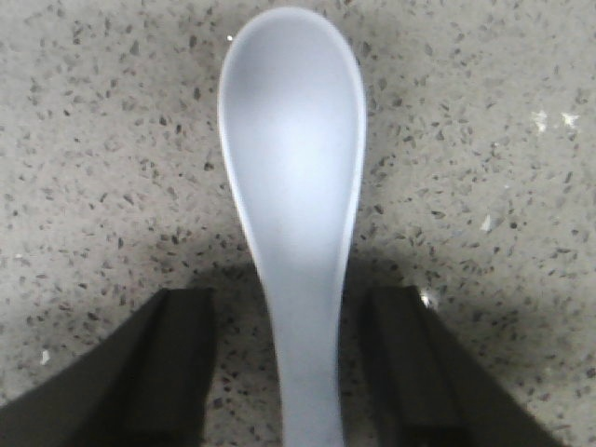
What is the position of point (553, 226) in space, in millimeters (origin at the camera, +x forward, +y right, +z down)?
(135, 78, 6)

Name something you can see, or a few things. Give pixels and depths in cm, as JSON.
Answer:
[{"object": "speckled counter", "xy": [484, 140], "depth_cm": 13.6}, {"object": "spoon", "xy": [293, 158], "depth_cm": 11.1}]

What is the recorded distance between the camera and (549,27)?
0.136m

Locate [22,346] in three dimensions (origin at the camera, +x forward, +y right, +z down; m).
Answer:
(0.135, -0.077, 0.041)

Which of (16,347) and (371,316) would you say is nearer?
(371,316)

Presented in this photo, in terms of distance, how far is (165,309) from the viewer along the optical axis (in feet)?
0.320

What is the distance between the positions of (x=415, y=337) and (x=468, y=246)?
0.059 meters

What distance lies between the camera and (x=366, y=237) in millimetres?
135

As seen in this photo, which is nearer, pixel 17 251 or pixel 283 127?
pixel 283 127

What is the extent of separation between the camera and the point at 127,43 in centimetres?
13.5

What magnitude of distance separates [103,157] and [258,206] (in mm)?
53

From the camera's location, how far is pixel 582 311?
0.442 ft

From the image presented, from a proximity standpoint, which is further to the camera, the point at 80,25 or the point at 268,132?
the point at 80,25

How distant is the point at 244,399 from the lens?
0.133 metres

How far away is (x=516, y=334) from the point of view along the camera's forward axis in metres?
0.135

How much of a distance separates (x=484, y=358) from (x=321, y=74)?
0.309 ft

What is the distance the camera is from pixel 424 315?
0.094m

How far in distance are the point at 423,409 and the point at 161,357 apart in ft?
0.150
